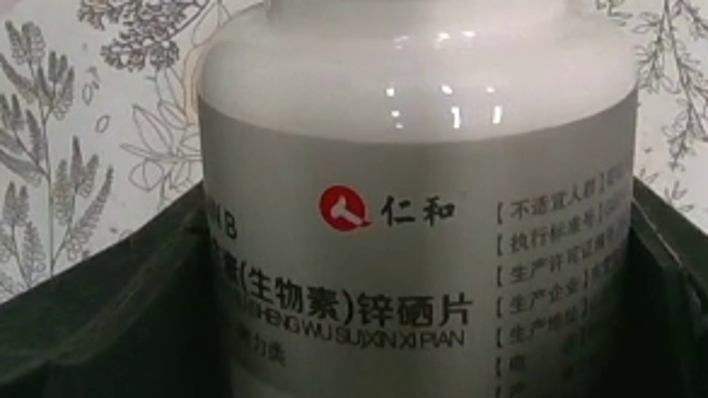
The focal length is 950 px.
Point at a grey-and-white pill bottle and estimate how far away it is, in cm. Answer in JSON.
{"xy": [414, 268], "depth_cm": 9.2}
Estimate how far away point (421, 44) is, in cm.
9.3
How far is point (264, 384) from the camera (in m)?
0.102
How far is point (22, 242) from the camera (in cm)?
27.6
